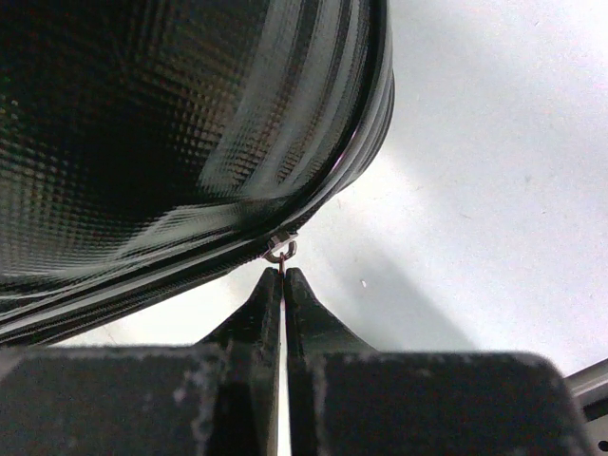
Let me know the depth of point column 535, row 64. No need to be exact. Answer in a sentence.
Point column 535, row 64 is at a depth of 21 centimeters.
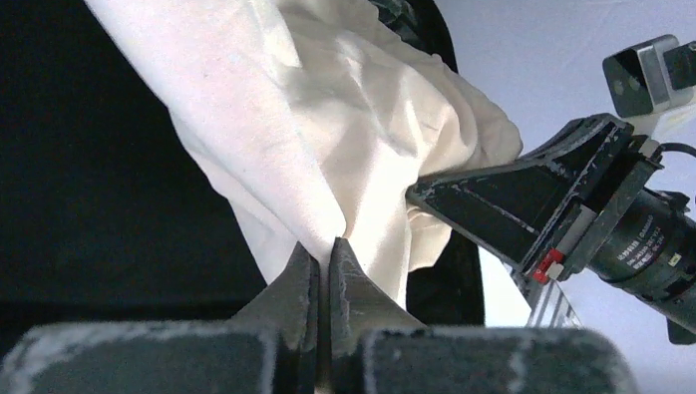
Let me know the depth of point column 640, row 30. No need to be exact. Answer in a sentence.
Point column 640, row 30 is at a depth of 44 centimeters.
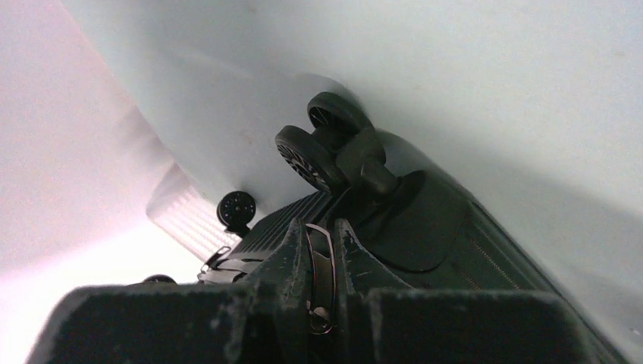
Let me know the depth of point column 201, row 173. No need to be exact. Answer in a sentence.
Point column 201, row 173 is at a depth of 57 centimeters.
